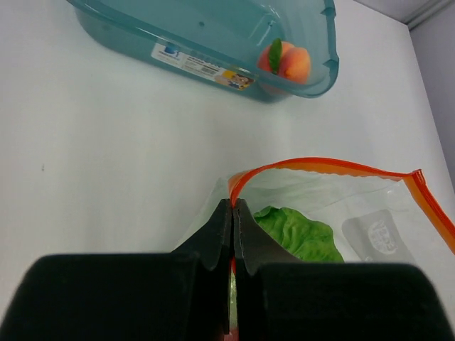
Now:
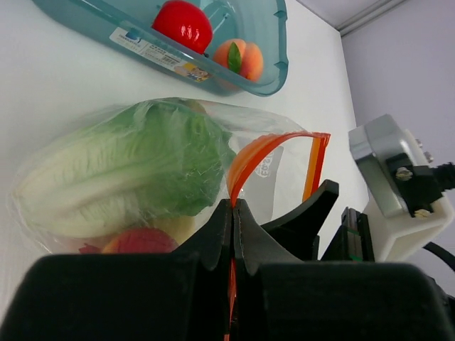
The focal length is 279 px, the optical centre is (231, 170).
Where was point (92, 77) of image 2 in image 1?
[137, 94]
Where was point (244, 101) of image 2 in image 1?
[293, 105]
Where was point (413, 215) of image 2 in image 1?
moved
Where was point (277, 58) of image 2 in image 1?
[326, 57]
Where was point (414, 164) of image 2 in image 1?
moved
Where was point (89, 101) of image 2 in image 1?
[134, 117]
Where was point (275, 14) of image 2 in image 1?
[322, 12]
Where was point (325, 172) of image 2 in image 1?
hidden
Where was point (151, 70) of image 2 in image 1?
[194, 83]
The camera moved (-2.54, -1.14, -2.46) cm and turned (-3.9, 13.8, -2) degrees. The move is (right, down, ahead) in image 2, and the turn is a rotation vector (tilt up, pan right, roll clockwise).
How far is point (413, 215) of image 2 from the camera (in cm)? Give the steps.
Same point in image 1: it moved, so can't triangulate
Depth ≈ 11.9 cm
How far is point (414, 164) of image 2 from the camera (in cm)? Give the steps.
Same point in image 1: it moved, so can't triangulate
Depth ≈ 11.3 cm
